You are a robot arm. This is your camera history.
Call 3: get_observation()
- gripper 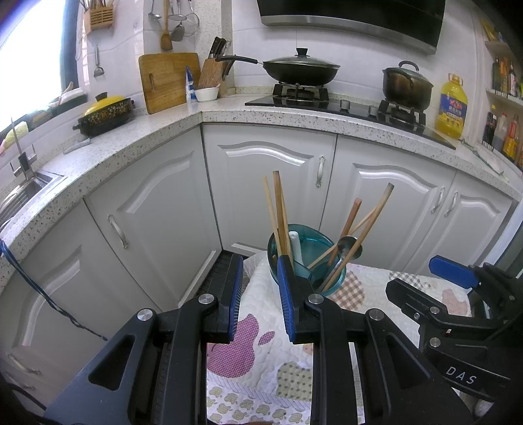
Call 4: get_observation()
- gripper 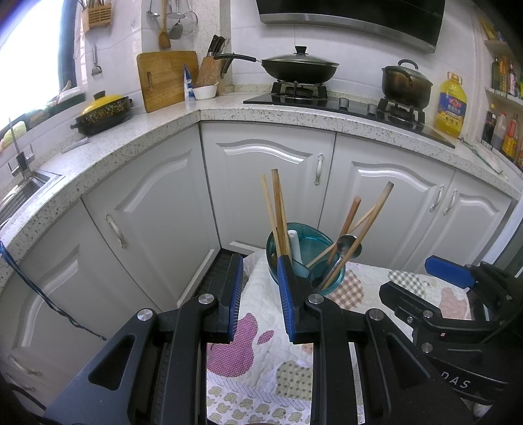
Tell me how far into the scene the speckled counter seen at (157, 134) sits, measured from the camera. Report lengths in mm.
439

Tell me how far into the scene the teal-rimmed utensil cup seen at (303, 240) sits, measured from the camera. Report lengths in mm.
338

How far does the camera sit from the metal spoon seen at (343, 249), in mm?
276

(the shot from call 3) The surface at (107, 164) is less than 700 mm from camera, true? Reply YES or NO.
YES

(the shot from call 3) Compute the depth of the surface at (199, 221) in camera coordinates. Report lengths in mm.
790

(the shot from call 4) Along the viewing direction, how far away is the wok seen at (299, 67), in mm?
578

